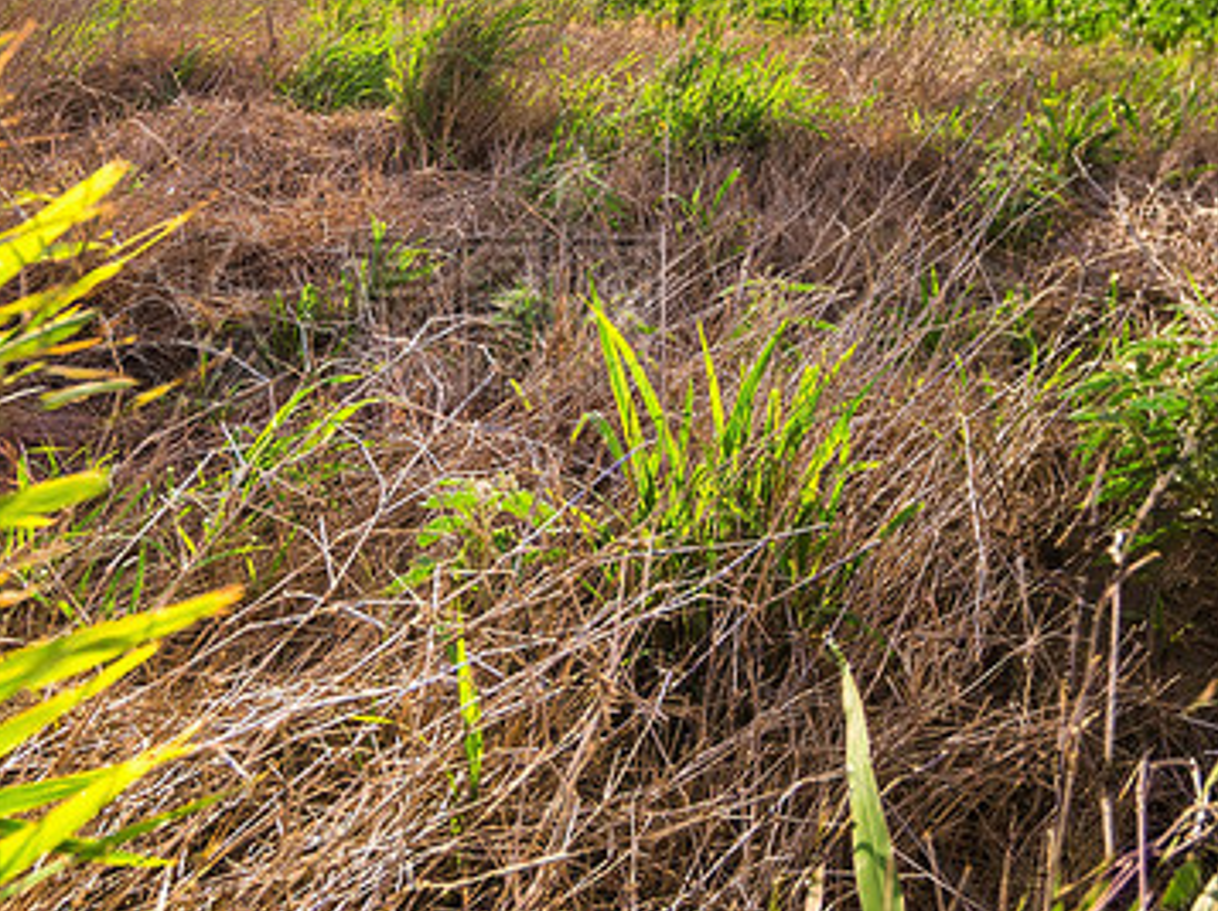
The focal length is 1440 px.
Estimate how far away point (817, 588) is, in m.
1.464
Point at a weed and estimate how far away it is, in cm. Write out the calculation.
Location: (735, 475)
Opposite edges: (598, 305), (827, 612)
Apparent size = √((827 - 598)² + (612 - 305)²) = 383 px
Physical size ≈ 40.0 cm
Distance from the camera = focal length · physical size / apparent size = 1440 · 40.0 / 383 = 150.4 cm
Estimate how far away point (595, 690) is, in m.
1.353
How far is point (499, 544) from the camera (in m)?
1.565
